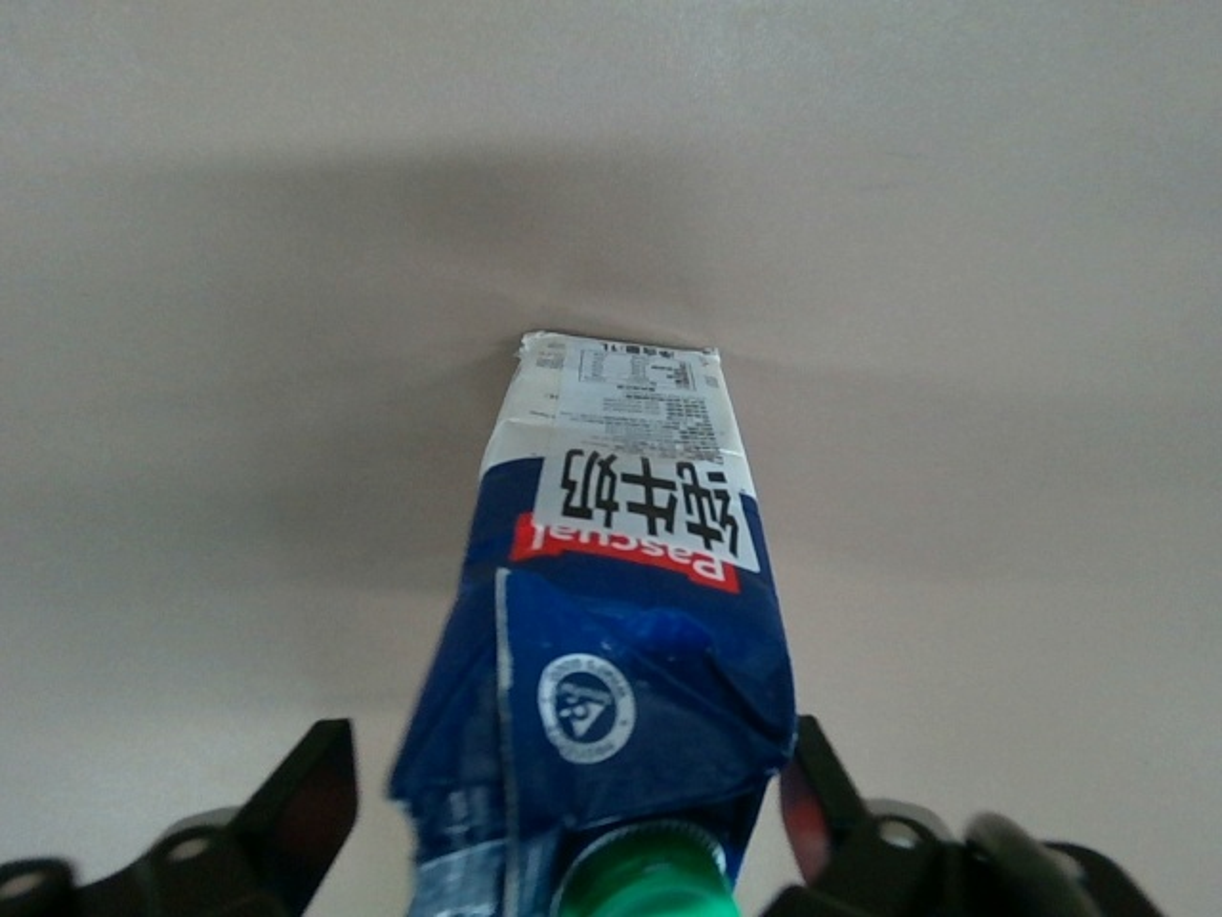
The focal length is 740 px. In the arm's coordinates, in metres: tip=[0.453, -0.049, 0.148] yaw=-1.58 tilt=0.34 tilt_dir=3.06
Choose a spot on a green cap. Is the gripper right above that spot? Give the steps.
Green cap: pixel (655, 868)
Going straight down, the gripper lands at: (592, 441)
Offset right in the picture ≈ 0.018 m
Offset up in the picture ≈ 0.014 m (as if seen from straight overhead; perspective puts the point's pixel below the landing spot)
Picture right, in the arm's axes = (cos(yaw), sin(yaw)) = (cos(-1.58), sin(-1.58)) = (-0.009, -1.000)
Picture up, in the arm's axes = (-sin(yaw), cos(yaw)) = (1.000, -0.009)
Move = offset right · picture right + offset up · picture up = 0.018 · (-0.009, -1.000) + 0.014 · (1.000, -0.009) = (0.014, -0.018) m
New position = tip + move = (0.453, -0.049) + (0.014, -0.018) = (0.467, -0.067) m
Length of the move = √(0.014² + (-0.018)²) = 0.023 m
Lined up (within 0.02 m)? 0.023 ≥ 0.02, so no
